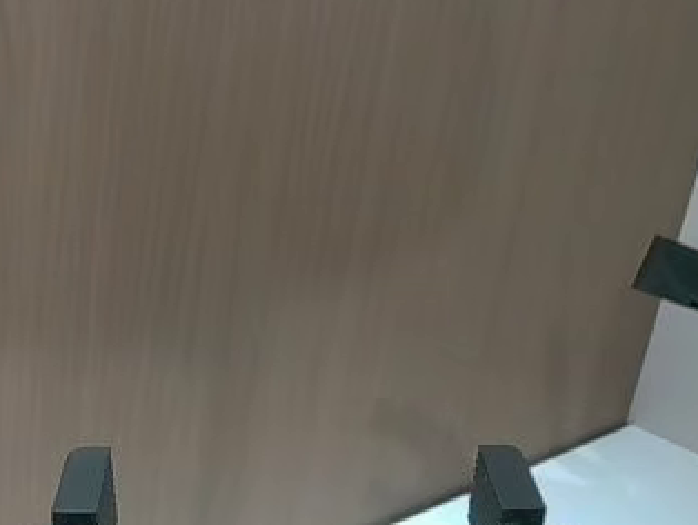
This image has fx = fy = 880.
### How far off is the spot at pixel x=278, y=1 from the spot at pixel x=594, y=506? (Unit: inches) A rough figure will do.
Approximately 20 inches.

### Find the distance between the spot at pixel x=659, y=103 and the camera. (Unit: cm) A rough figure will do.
72 centimetres from the camera.

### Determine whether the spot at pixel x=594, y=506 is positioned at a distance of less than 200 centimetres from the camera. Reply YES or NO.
YES

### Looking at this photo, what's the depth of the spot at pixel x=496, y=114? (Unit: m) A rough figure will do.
About 0.57 metres from the camera.

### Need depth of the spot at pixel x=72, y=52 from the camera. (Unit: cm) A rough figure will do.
34 centimetres.

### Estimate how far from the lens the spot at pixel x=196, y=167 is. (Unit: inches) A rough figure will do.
It's about 16 inches away.

